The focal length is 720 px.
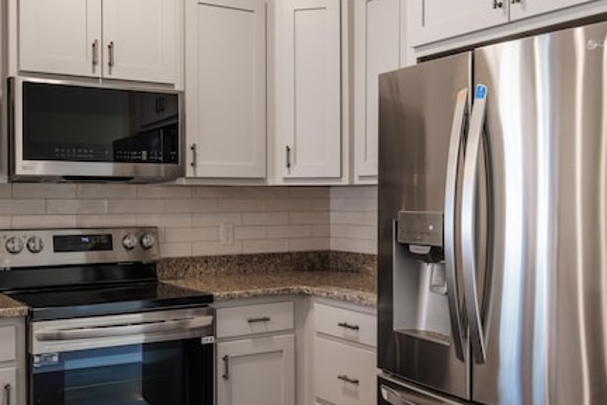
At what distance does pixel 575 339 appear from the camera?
6.00ft

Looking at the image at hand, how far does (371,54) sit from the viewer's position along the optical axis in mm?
3242

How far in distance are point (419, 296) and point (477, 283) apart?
31 cm

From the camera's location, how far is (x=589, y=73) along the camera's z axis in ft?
5.93

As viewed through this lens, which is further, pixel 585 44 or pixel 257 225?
pixel 257 225

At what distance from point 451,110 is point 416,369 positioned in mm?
794

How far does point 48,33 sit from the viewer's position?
2.79 m

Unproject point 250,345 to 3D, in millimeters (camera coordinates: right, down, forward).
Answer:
(-223, 601, 3033)

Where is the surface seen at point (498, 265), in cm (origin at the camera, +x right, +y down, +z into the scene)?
(52, 17, 197)

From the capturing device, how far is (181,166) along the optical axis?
307 centimetres

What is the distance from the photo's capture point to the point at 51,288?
9.88ft

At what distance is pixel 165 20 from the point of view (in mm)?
3063

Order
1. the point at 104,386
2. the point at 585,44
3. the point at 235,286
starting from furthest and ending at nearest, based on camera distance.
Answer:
the point at 235,286, the point at 104,386, the point at 585,44

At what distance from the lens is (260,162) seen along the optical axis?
11.0ft

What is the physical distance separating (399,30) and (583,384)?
5.77ft

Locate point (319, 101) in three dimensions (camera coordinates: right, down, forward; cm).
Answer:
(7, -46, 335)

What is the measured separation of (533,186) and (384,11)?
1.51 metres

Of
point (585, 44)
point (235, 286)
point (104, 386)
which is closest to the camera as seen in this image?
point (585, 44)

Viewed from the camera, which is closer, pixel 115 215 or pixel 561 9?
pixel 561 9

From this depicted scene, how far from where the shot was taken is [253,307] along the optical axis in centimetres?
305

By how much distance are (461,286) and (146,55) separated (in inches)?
67.1

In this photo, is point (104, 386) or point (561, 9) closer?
point (561, 9)

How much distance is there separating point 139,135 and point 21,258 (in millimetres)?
724
